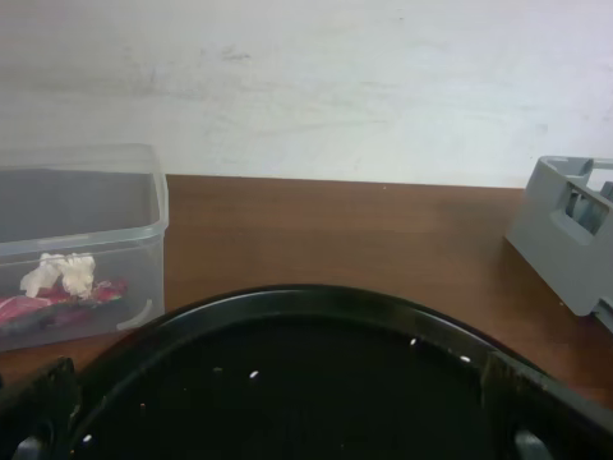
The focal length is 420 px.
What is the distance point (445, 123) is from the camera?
0.589 metres

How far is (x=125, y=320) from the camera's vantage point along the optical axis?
12.53 inches

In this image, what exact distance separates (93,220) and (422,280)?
13.89 inches

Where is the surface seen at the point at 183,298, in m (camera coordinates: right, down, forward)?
(-0.111, 0.061, 0.365)

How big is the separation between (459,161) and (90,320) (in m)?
0.530

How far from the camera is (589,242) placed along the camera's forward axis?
1.295 ft

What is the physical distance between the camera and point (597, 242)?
1.254 ft

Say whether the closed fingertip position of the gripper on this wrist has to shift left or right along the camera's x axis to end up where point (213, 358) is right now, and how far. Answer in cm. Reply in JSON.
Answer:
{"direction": "left", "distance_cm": 6.4}

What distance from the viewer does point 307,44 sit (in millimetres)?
515

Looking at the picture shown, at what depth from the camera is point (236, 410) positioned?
0.273 m

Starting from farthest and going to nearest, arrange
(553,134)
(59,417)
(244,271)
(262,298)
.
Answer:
1. (553,134)
2. (244,271)
3. (262,298)
4. (59,417)

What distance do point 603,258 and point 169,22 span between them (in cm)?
51.5

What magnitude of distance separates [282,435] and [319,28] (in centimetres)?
44.9

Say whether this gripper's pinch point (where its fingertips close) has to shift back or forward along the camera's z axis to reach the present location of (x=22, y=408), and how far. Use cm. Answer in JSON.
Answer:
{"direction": "back", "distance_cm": 2.3}

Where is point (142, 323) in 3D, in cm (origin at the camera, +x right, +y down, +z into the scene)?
(-13.3, 7.6, 32.7)

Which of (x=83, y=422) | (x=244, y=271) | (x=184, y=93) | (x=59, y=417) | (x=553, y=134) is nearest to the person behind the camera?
(x=59, y=417)

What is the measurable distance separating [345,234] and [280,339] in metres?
0.187

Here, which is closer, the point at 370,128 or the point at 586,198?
the point at 586,198

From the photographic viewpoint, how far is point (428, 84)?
55.9cm

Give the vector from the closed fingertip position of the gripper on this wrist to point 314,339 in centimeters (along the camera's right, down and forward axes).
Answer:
(1.2, 5.4, 24.1)

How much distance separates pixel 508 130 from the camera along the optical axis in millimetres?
606

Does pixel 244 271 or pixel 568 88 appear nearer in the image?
pixel 244 271

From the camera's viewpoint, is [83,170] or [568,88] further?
[568,88]

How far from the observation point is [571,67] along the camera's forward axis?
0.566m

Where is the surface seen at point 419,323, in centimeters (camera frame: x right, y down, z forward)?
(9.4, 7.9, 35.3)

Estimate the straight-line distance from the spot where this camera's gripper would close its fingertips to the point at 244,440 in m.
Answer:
0.191

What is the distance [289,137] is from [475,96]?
259mm
